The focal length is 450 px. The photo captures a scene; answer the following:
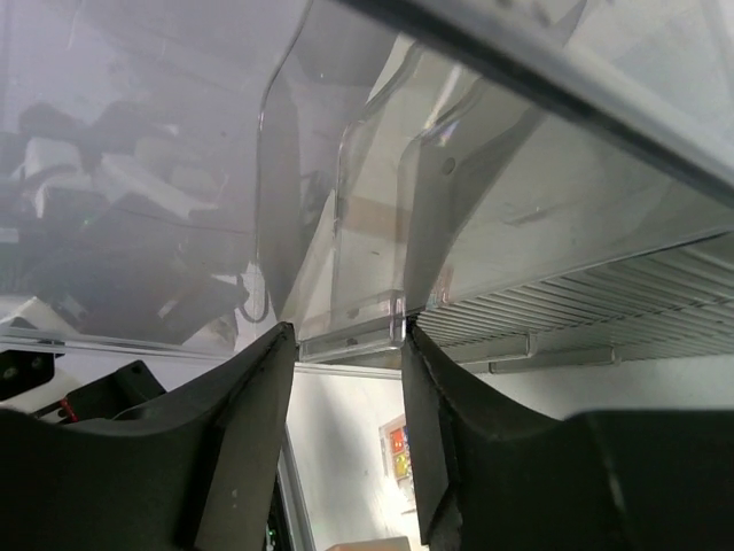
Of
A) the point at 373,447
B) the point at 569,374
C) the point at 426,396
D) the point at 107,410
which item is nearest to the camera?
the point at 426,396

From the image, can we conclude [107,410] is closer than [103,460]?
No

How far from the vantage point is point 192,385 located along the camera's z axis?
0.303ft

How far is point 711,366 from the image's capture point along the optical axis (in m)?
0.20

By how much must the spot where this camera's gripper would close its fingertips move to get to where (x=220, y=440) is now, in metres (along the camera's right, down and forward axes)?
(-0.017, 0.008, -0.079)

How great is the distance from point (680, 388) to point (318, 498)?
0.40 m

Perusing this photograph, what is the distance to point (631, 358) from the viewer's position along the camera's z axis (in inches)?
8.86

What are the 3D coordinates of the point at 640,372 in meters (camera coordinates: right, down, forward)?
(0.137, 0.045, 0.222)

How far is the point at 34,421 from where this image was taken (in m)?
0.04

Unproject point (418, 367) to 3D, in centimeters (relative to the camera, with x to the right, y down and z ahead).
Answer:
(1.2, 2.0, 10.7)

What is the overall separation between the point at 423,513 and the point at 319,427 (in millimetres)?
457

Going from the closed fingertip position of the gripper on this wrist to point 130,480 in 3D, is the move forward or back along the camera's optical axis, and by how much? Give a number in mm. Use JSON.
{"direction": "back", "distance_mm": 99}

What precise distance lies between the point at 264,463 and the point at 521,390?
0.730 ft

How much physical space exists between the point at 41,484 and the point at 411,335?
0.330ft

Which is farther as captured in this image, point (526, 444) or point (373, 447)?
point (373, 447)

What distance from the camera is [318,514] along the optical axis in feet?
1.60

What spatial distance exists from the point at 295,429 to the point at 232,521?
528mm

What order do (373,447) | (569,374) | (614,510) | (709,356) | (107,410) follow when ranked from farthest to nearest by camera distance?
(373,447), (107,410), (569,374), (709,356), (614,510)

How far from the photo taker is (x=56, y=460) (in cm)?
3.9

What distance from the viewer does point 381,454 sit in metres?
0.40

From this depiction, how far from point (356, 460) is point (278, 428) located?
353 millimetres

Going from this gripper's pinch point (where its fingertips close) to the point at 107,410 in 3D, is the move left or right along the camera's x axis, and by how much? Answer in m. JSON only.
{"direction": "left", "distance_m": 0.195}

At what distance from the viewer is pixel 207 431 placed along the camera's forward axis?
0.218 ft

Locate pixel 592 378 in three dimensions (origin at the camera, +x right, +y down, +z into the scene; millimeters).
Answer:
(123, 52, 245)

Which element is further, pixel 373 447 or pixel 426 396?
pixel 373 447

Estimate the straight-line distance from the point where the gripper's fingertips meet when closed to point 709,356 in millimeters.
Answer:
167

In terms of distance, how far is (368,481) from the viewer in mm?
413
